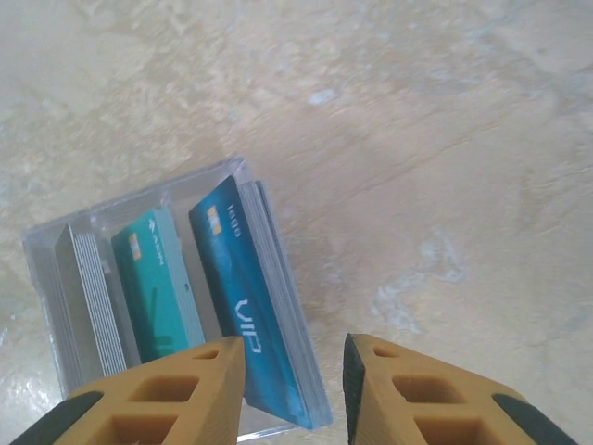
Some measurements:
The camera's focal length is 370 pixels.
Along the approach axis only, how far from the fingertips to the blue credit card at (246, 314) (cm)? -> Approx. 3.8 cm.
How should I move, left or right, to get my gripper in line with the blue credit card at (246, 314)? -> Left.
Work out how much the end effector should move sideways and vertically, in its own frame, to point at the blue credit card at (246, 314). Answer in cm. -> Left by 1.9 cm / down by 2.1 cm.
